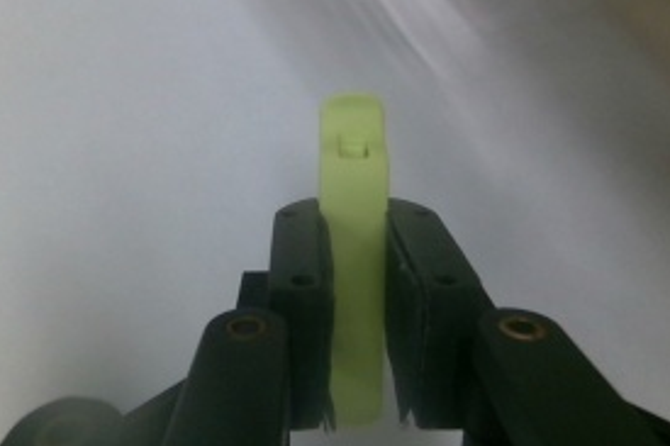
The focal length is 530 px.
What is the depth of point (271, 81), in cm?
16.9
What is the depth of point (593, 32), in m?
0.157
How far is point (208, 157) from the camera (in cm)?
16.4
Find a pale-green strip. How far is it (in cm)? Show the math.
Location: (352, 157)
Edges: (354, 96), (354, 425)
Size in the image = 425 - 96 = 329 px
Actual size ≈ 5.6 cm
Distance = focal length × actual size / size in the image = 530 × 5.6 / 329 = 9.0 cm
